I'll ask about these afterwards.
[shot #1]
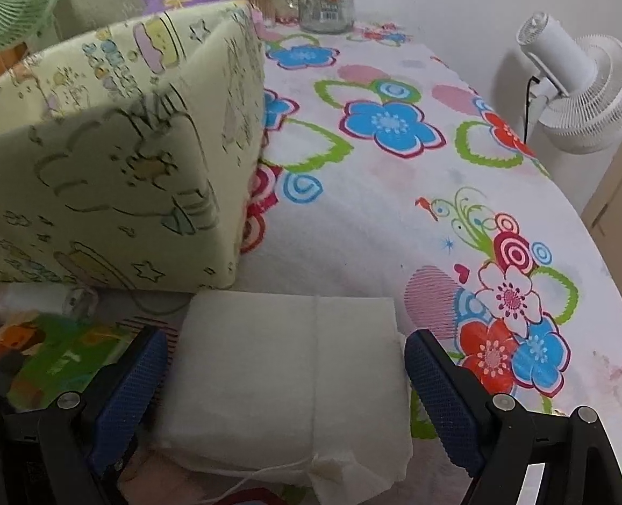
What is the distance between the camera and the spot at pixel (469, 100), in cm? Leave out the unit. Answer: 26.9
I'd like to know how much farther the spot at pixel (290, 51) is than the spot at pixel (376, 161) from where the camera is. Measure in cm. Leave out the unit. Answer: 13.6
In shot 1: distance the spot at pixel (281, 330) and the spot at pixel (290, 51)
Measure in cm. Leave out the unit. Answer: 34.7
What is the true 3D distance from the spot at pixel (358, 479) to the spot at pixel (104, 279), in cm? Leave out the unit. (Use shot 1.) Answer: 13.1
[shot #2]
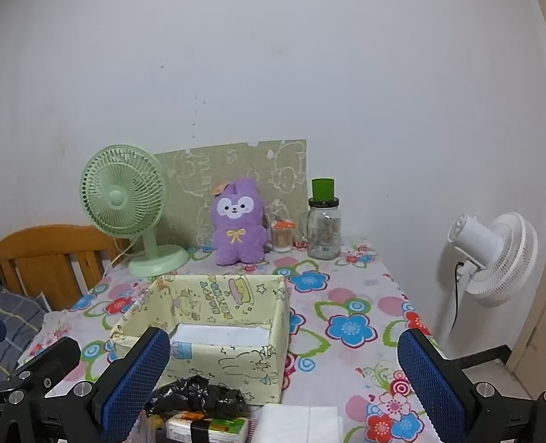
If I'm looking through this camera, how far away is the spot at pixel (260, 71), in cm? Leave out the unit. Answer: 65.0
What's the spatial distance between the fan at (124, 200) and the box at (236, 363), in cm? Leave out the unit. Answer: 43.4
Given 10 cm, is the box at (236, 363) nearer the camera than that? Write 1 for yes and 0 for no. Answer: 0
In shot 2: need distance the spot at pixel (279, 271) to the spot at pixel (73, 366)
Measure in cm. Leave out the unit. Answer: 50.4
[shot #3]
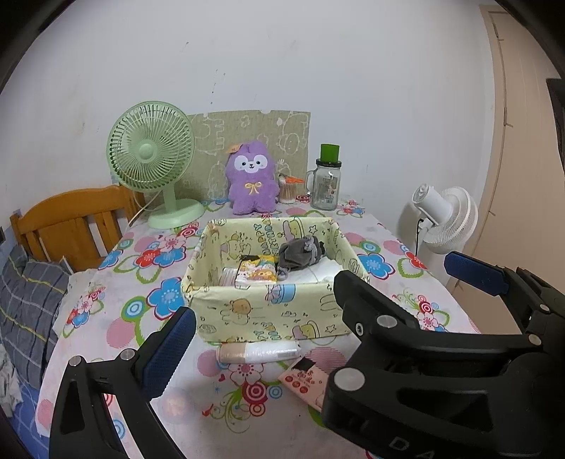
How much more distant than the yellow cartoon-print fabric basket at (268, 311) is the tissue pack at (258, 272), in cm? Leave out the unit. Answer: 5.4
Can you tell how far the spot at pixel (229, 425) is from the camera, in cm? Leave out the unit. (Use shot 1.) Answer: 8.9
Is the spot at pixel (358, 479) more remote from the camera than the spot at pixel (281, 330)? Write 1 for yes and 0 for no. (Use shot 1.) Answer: 0
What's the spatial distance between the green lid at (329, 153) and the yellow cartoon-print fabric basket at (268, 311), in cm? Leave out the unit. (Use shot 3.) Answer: 46.4
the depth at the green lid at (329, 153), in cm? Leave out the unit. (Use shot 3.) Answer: 52.8
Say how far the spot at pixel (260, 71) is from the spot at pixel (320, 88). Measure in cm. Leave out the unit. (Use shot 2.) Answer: 16.1
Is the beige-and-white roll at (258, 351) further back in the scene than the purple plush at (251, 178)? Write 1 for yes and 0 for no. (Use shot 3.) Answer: 0
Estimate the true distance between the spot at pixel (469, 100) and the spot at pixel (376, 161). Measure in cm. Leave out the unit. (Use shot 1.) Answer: 15.7
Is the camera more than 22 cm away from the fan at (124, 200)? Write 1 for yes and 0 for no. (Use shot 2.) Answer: 1
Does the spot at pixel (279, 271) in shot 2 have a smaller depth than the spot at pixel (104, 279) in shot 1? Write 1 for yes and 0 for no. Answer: 0
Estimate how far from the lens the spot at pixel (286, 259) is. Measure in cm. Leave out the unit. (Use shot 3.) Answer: 27.1
